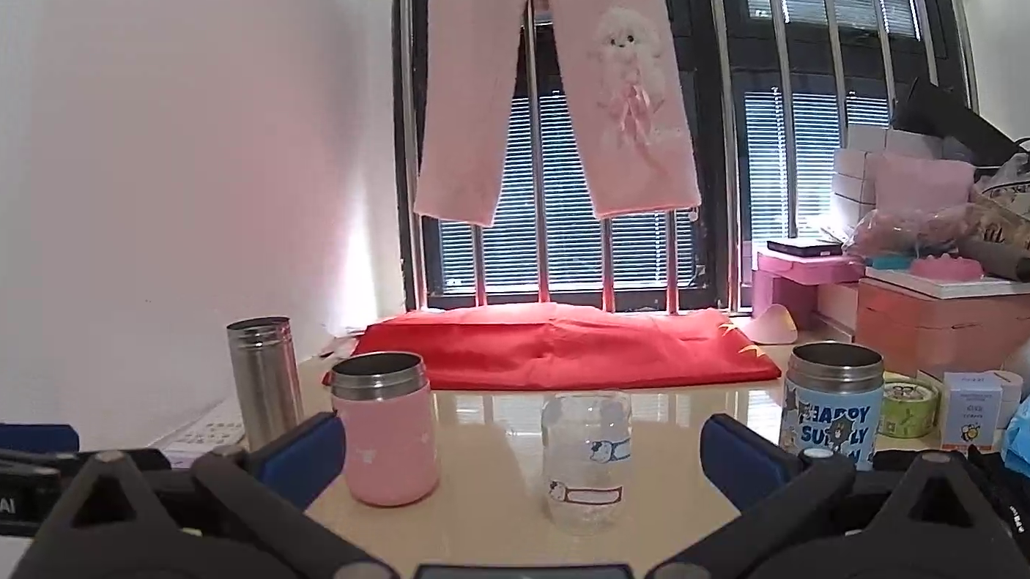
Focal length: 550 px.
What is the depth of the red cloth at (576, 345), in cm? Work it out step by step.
True size ≈ 63.7 cm
Opposite edges: (357, 348), (753, 344)
Size in pixels = sqrt((753 - 357)^2 + (348 - 344)^2) = 396 px
Distance = focal length * true size / size in pixels = 550 * 63.7 / 396 = 88.5 cm
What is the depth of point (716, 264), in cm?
113.3
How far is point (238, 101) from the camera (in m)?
0.714
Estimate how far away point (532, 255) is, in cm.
115.8
